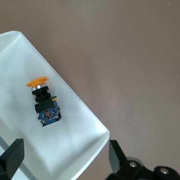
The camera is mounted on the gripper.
Prompt: Sighting down the gripper, is the white drawer near (80, 112) within 4.1 centimetres of that line?
Response: yes

Prompt: Sighting down the gripper, is the button near (43, 103) within 3 centimetres of that line?
Response: no

Prompt: Distance from the jaw tips to the button near (43, 103) along the approach axis? Measure in centimetres. Leave out the unit.
Response: 8.7

Prompt: If the hand keeps moving straight where it points, how far until the fingertips are level with the white drawer near (80, 112)? Measure in centimetres. Leave out the unit.
Response: 10.2

